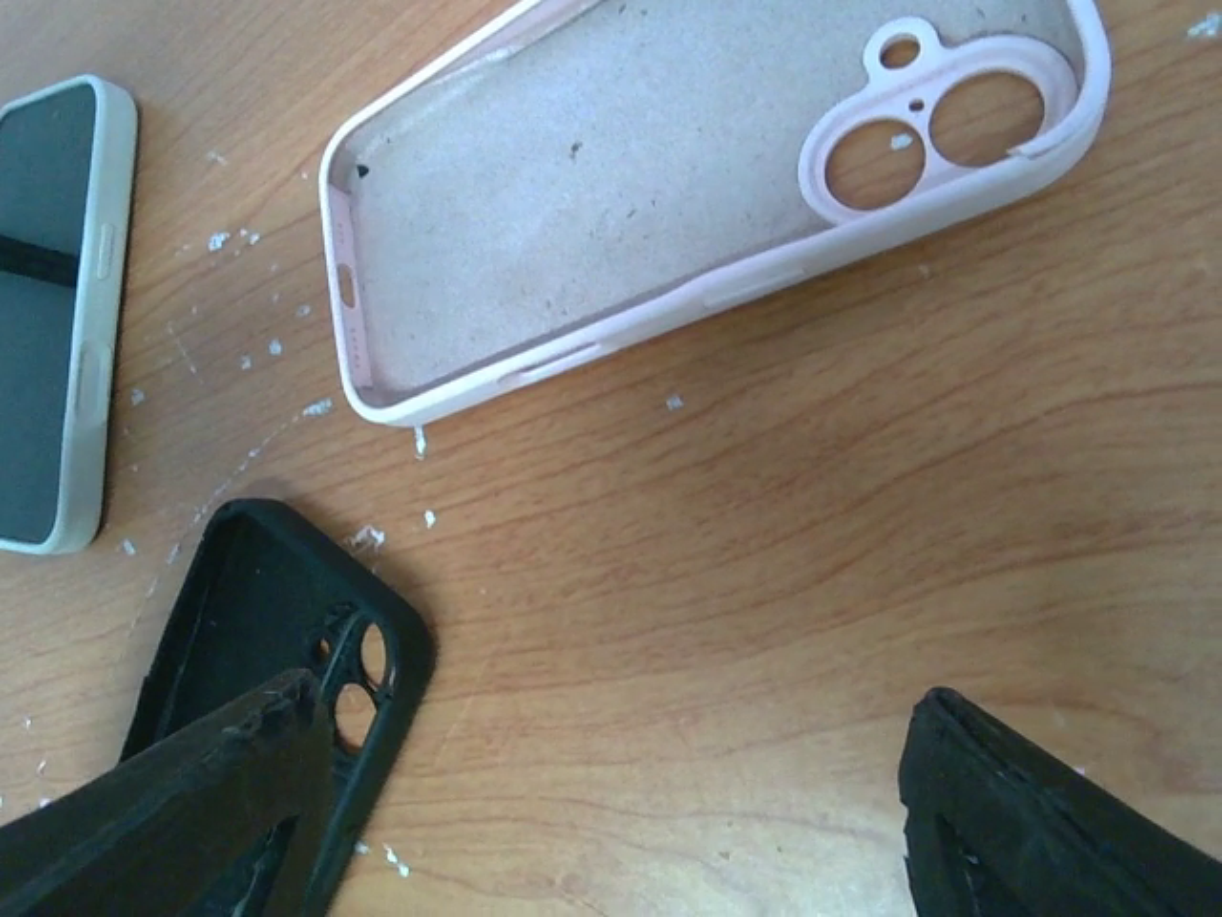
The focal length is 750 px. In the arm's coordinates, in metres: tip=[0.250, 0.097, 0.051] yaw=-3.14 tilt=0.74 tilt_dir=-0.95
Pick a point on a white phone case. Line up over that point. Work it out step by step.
White phone case: at (600, 176)
Spot straight below the gripper: (738, 658)
Gap right in the picture ≈ -0.025 m
Gap up in the picture ≈ 0.093 m
Picture right, in the arm's axes = (cos(yaw), sin(yaw)) = (cos(-3.14), sin(-3.14)) = (-1.000, -0.002)
Picture up, in the arm's axes = (-sin(yaw), cos(yaw)) = (0.002, -1.000)
Move = gap right × picture right + gap up × picture up = -0.025 × (-1.000, -0.002) + 0.093 × (0.002, -1.000) = (0.025, -0.093) m
Goal = tip + move = (0.250, 0.097) + (0.025, -0.093) = (0.275, 0.004) m
Distance to move = √(0.025² + (-0.093)²) = 0.096 m
Already lined up (within 0.02 m)? 0.096 ≥ 0.02, so no
